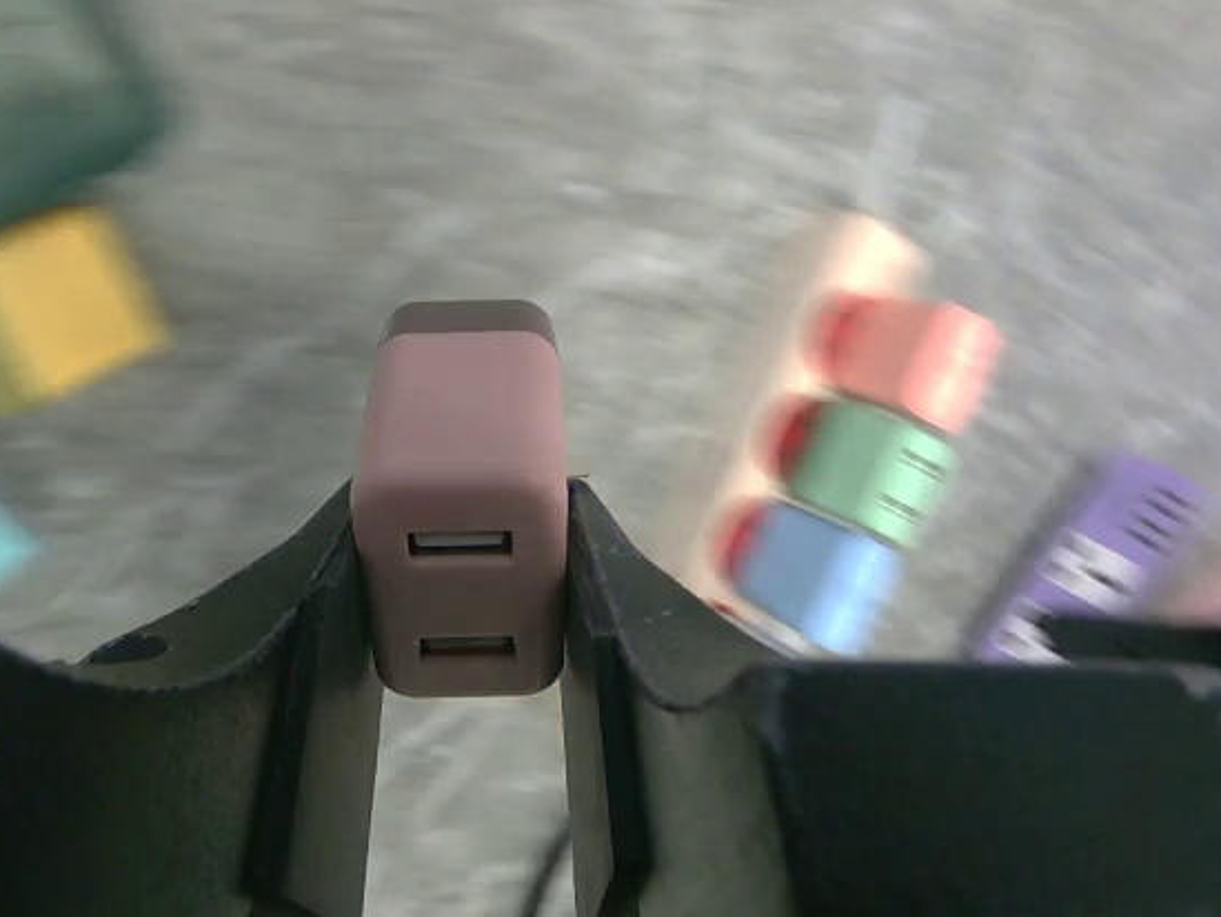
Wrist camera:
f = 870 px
Input: Does the plug at (462, 471) measure wider than 0.4 inches across? Reply YES or NO.
Output: YES
Input: Let me know the length of the plug at (462, 471).
Output: roughly 2.2 inches
Input: Which is farther from the spot the photo was taken from, the plug at (462, 471) or the glossy blue socket cube at (822, 578)?
Output: the glossy blue socket cube
